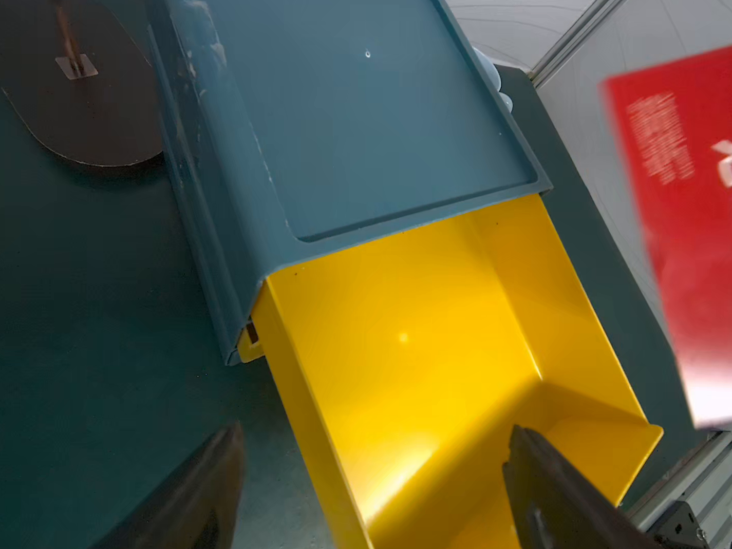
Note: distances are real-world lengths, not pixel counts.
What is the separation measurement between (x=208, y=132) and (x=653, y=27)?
78.1 centimetres

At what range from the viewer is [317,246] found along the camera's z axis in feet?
0.43

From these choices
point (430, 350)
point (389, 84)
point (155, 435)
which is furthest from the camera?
point (155, 435)

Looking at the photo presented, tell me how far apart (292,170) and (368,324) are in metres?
0.11

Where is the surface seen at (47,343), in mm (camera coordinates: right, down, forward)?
(-236, 47, 268)

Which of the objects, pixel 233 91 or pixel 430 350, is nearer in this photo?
pixel 233 91

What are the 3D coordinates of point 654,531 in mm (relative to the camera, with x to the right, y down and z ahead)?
(343, 284, 413)

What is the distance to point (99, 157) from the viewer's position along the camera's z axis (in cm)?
30.8

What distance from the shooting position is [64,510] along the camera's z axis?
24.5cm

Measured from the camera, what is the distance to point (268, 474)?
294 mm

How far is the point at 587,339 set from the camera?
0.730 ft

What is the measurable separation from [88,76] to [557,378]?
0.48 metres

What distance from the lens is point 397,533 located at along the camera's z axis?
0.20 m

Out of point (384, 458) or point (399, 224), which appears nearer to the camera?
point (399, 224)

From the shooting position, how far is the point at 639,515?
421mm

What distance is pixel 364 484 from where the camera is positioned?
0.20 meters

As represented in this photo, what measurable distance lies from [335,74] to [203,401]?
256mm

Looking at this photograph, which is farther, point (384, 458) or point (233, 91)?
point (384, 458)

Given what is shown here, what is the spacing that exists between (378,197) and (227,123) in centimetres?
6.7

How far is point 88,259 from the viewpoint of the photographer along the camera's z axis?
0.29 meters

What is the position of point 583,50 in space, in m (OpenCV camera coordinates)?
(0.438, -0.421, 0.653)

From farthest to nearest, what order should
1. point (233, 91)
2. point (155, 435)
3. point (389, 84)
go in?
1. point (155, 435)
2. point (389, 84)
3. point (233, 91)

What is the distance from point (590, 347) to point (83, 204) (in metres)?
0.41
